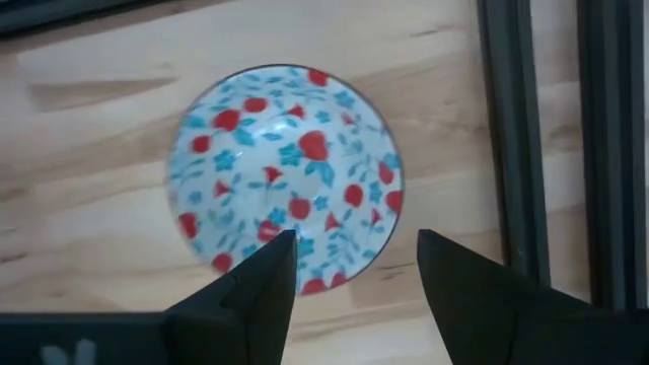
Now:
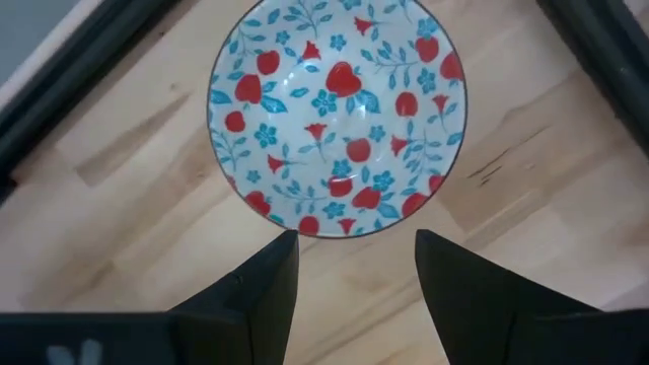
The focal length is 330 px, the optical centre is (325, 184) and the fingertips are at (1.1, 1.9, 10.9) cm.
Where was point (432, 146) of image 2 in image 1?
[353, 246]
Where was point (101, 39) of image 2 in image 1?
out of view
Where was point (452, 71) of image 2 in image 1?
[393, 203]
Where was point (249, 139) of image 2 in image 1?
[207, 161]
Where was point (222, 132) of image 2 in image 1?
[182, 151]
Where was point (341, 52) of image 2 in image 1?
[322, 125]
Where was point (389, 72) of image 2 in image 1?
[354, 162]
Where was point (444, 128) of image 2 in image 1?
[367, 240]
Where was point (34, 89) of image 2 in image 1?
out of view
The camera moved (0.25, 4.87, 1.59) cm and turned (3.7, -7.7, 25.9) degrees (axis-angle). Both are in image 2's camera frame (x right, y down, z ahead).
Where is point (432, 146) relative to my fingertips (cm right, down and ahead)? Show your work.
Same point in image 1: (353, 246)
Lens distortion: small
Without the rotation = (353, 246) rotated by (-3.7, 7.7, -25.9) degrees = (428, 240)
Disparity in y = 240 - 146 = 94 px
Pixels from centre = 240 - 184 = 56 px
Depth = (focal length × move down - pixels from centre × move ahead) / disparity = (330 × 4.87 - 56 × 1.59) / 94 = (1607.1 - 89.04) / 94 = 1518.06 / 94 = 16.1 cm
Right of the camera = (x - centre x) × depth / focal length = (432 - 325) × 16.1 / 330 = 5.2 cm
Down from the camera = (y - centre y) × depth / focal length = (146 - 184) × 16.1 / 330 = -1.9 cm
From the fingertips = (right, down, depth) - fingertips = (5.2, -1.9, 16.1) - (1.1, 1.9, 10.9) = (4.1, -3.8, 5.2) cm
Between the fingers? no
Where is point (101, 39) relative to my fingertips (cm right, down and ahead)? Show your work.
Same point in image 1: out of view, so can't triangulate
Depth by eye ≈ 21.1 cm
Right of the camera ≈ -14.5 cm
Down from the camera ≈ -9.4 cm
From the fingertips = (right, down, depth) - fingertips = (-14.5, -9.4, 21.1) - (1.1, 1.9, 10.9) = (-15.6, -11.3, 10.2) cm
Between the fingers? no
